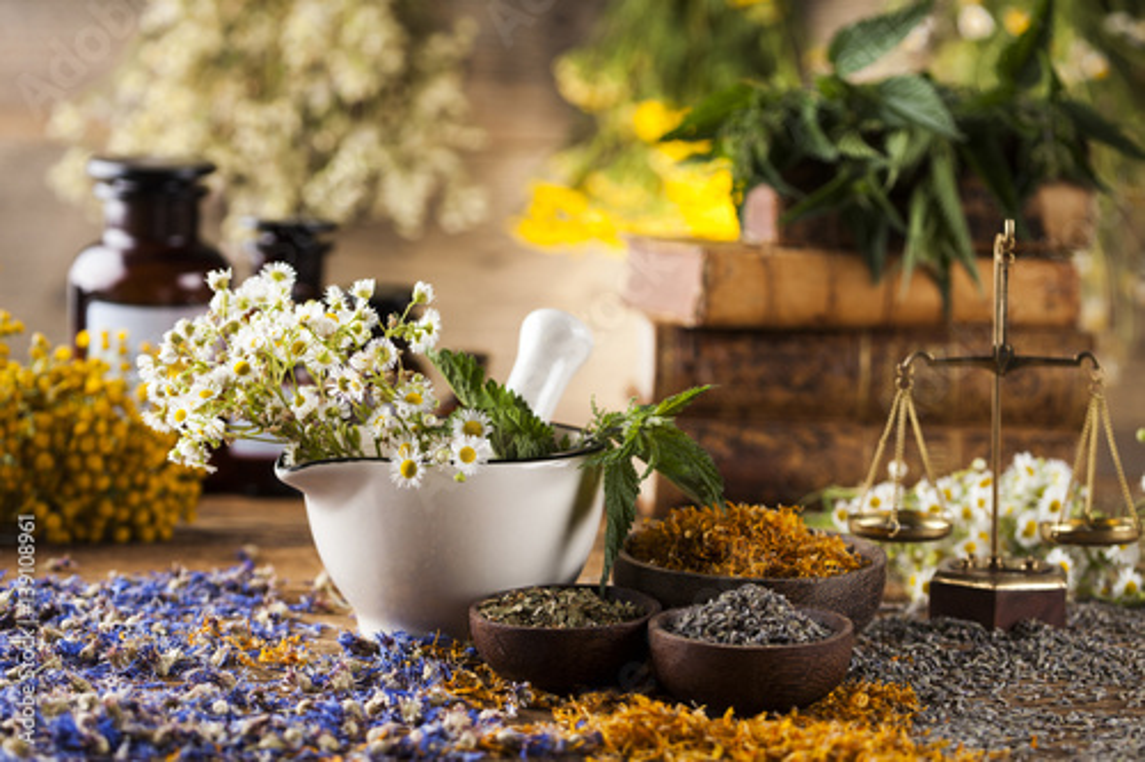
From where the picture was taken, the white ceramic pestle is about 90.9 centimeters away.
A straight line from the wooden bowl at (795, 589) to the scale pan at (898, 527) would be 9.6 centimeters long.
The estimated depth of the scale pan at (898, 527) from the camera is 90.9 centimeters.
Measured point to point, the white ceramic pestle at (548, 358) and the point at (273, 67) are 63.3 centimeters apart.
